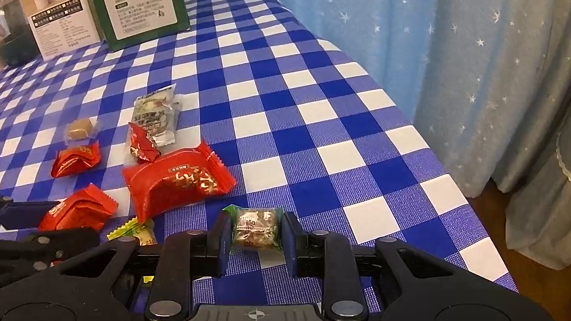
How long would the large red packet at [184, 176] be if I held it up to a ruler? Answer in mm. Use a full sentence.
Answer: Tip to tip, the large red packet at [184, 176] measures about 64 mm.
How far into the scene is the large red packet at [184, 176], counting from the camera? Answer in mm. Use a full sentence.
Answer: The camera depth at the large red packet at [184, 176] is 186 mm.
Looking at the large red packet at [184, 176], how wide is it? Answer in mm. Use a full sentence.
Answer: For the large red packet at [184, 176], the width is 35 mm.
